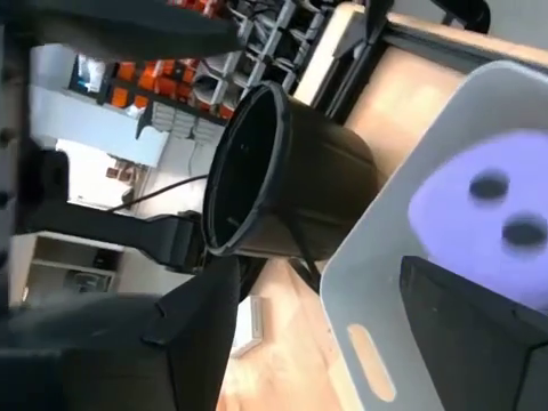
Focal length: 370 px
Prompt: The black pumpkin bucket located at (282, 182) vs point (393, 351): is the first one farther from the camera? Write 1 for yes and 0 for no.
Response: 1

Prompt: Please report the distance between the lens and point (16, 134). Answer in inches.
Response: 5.1 in

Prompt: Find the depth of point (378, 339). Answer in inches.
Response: 10.2 in

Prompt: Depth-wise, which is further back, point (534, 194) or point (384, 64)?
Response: point (384, 64)

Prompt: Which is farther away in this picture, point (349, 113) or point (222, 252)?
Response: point (349, 113)

